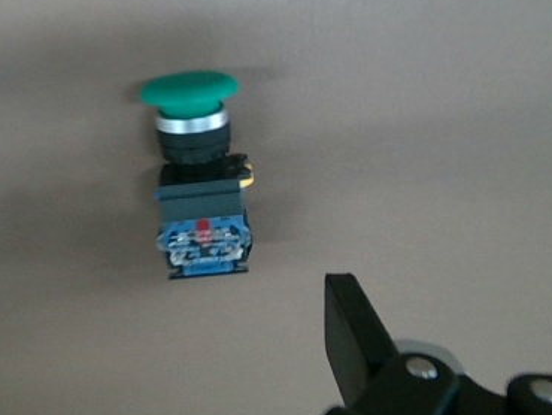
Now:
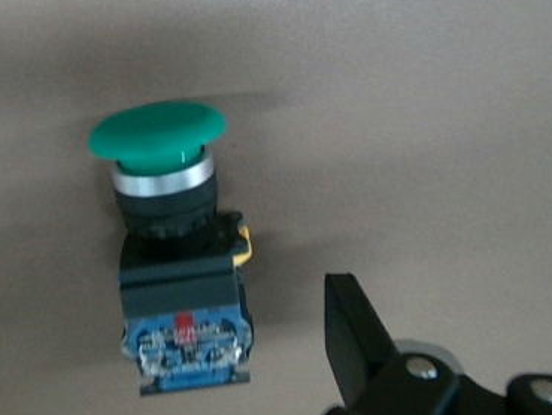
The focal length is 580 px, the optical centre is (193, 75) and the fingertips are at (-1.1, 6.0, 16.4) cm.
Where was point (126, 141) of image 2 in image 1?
[167, 93]
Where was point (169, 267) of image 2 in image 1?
[194, 186]
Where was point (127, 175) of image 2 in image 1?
[166, 118]
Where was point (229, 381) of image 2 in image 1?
[233, 271]
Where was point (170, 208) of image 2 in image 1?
[196, 143]
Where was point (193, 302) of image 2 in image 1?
[210, 211]
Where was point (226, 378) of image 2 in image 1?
[231, 269]
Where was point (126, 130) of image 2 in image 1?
[168, 86]
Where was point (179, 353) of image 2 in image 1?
[198, 248]
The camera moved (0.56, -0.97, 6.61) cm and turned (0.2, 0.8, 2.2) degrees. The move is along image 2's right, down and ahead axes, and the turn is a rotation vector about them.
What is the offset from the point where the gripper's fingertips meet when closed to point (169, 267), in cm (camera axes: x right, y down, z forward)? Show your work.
Match in image 1: (194, 186)
Lens distortion: small
With the camera's turn undone = (194, 186) rotated by (-0.2, -0.8, -2.2) degrees = (190, 188)
Disparity in y = 188 - 267 = -79 px
Pixels from centre = 188 - 75 = 113 px
Depth = (focal length * move down - pixels from centre * move ahead) / disparity = (580 * (-0.97) - 113 * 6.61) / (-79) = (-562.6 - 746.93) / (-79) = -1309.53 / (-79) = 16.6 cm
Right of the camera = (x - centre x) * depth / focal length = (169 - 193) * 16.6 / 580 = -0.7 cm
Down from the camera = (y - centre y) * depth / focal length = (267 - 75) * 16.6 / 580 = 5.5 cm
From the fingertips = (right, down, depth) - fingertips = (-0.7, 5.5, 16.6) - (-1.1, 6.0, 16.4) = (0.4, -0.5, 0.2) cm
Is that point where the fingertips would close? yes
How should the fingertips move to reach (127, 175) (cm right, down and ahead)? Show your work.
Match in image 1: (166, 118)
Lens distortion: small
With the camera's turn undone = (166, 118) rotated by (-0.2, -0.8, -2.2) degrees = (160, 121)
Disparity in y = 121 - 175 = -54 px
Pixels from centre = 121 - 75 = 46 px
Depth = (focal length * move down - pixels from centre * move ahead) / disparity = (580 * (-0.97) - 46 * 6.61) / (-54) = (-562.6 - 304.06) / (-54) = -866.66 / (-54) = 16.0 cm
Right of the camera = (x - centre x) * depth / focal length = (127 - 193) * 16.0 / 580 = -1.8 cm
Down from the camera = (y - centre y) * depth / focal length = (175 - 75) * 16.0 / 580 = 2.8 cm
From the fingertips = (right, down, depth) - fingertips = (-1.8, 2.8, 16.0) - (-1.1, 6.0, 16.4) = (-0.7, -3.2, -0.4) cm
Is that point where the fingertips would close? no
